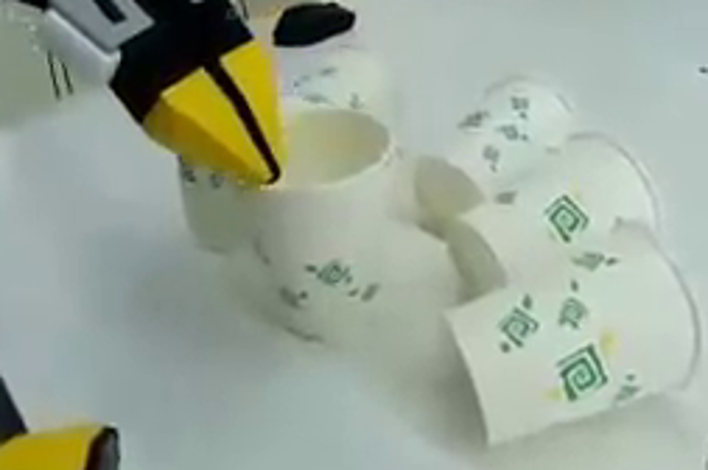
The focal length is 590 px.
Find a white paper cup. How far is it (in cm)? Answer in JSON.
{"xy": [345, 79], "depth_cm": 38.0}
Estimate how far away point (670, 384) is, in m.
0.195
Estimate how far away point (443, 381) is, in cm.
24.1
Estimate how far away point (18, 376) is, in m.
0.233
